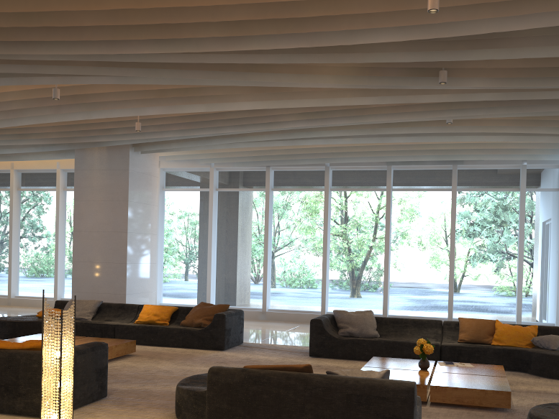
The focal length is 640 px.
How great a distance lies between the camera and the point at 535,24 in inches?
216

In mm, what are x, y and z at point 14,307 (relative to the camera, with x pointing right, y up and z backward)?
(-6656, -2465, -16064)

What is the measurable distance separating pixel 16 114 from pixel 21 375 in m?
6.00

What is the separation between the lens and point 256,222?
48.8 ft

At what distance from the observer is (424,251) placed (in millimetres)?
13739

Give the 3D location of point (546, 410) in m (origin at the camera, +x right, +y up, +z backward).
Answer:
(2.07, -1.56, -4.79)

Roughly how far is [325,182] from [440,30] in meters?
8.51

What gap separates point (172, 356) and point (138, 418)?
347 cm

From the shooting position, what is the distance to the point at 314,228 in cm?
1448

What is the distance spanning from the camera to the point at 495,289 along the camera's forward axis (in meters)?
13.3

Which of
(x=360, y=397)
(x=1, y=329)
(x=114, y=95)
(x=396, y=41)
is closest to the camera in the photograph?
(x=360, y=397)

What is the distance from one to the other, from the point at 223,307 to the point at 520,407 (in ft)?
17.2

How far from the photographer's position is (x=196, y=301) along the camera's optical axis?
15.2 meters

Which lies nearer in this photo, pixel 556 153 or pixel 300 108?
pixel 300 108

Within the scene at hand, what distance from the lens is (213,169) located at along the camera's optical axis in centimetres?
1505

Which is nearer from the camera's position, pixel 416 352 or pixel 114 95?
pixel 416 352

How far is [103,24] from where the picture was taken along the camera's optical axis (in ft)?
20.7

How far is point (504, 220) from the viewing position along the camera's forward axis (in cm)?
1332

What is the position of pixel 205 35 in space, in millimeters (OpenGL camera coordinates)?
(-707, 1658, -6294)

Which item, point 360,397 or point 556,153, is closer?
point 360,397

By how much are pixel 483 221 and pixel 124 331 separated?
7743mm

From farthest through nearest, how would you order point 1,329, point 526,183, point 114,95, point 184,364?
1. point 526,183
2. point 1,329
3. point 114,95
4. point 184,364

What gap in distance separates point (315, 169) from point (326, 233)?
1.50 m
